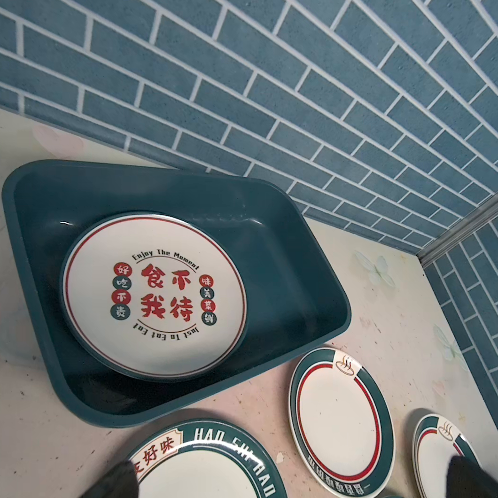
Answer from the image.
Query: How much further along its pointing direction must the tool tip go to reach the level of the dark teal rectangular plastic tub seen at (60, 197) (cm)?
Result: 26.9 cm in the pointing direction.
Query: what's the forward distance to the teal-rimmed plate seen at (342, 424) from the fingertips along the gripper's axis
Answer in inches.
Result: The teal-rimmed plate seen at (342, 424): 9.7 in.
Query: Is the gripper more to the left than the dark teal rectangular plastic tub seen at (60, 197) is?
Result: no
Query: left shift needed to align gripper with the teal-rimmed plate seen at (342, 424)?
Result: no
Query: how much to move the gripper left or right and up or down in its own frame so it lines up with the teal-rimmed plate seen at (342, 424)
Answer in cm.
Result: Move 7.4 cm right and 26.0 cm down.
